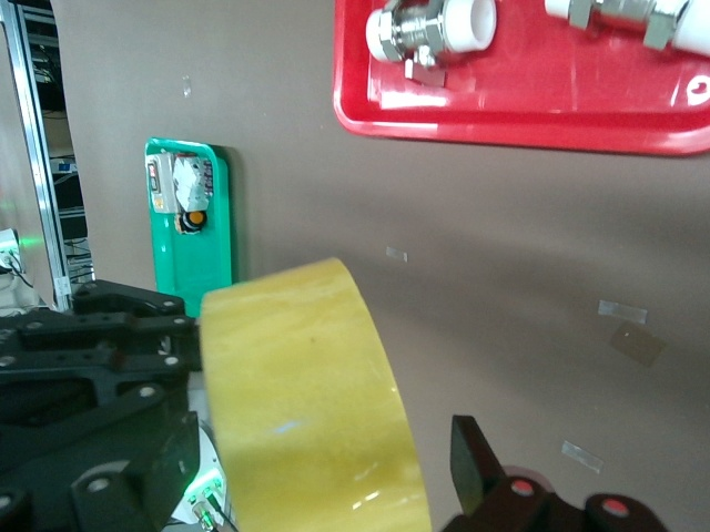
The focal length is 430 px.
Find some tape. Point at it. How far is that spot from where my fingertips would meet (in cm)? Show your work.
Where the fingertips would meet: at (329, 423), depth ≈ 16.4 cm
Tape: at (316, 446), depth ≈ 13.6 cm
Forward = object depth − fingertip depth = 13.6 − 16.4 = -2.8 cm
Right of the fingertips ≈ -0.2 cm
Down from the fingertips ≈ -0.3 cm
Distance = √(forward² + right² + down²) = √((-2.8)² + (-0.2)² + (-0.3)²) = 2.8 cm
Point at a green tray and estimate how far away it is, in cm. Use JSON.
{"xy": [193, 263], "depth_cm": 78.6}
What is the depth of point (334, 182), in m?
0.493
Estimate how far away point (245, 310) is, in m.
0.166
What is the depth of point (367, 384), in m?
0.144
